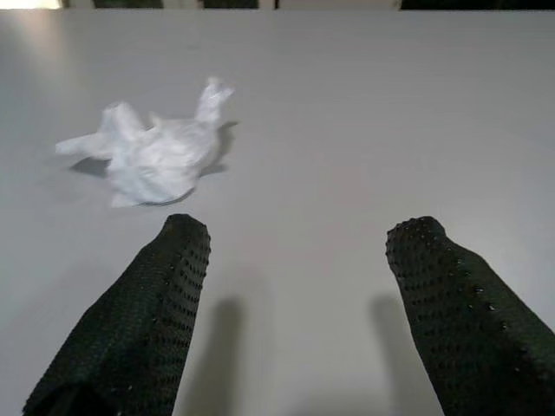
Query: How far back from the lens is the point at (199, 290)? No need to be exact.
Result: 9 cm
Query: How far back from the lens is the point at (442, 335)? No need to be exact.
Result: 7 cm
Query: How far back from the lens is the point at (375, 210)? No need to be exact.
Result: 18 cm
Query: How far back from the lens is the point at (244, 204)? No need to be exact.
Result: 19 cm
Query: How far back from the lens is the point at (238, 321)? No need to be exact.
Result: 13 cm
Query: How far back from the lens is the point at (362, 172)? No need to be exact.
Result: 21 cm
